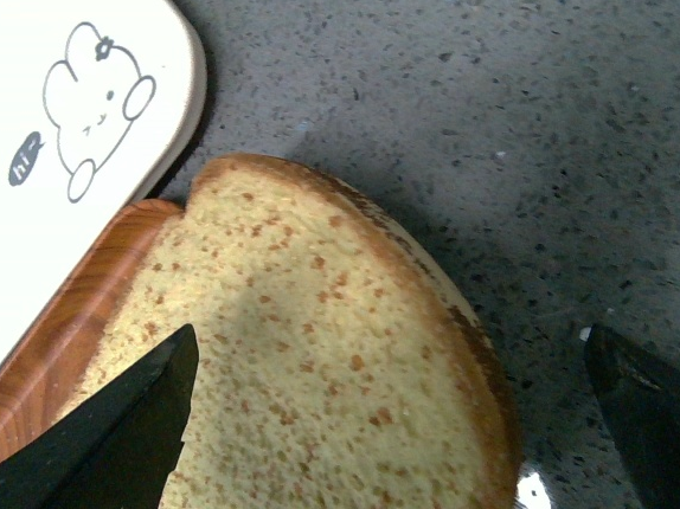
<question>how much to move the arm left or right and up or down so it lines up with the orange wooden tray near (17, 407)
[a] left 154 mm; down 104 mm
[b] right 154 mm; down 104 mm
[c] right 154 mm; up 104 mm
[d] left 154 mm; up 104 mm</question>
<answer>[a] left 154 mm; down 104 mm</answer>
<question>Along the gripper's pointing direction, would the orange wooden tray near (17, 407) lie beyond a 90 mm advance?
[a] No
[b] Yes</question>
<answer>[a] No</answer>
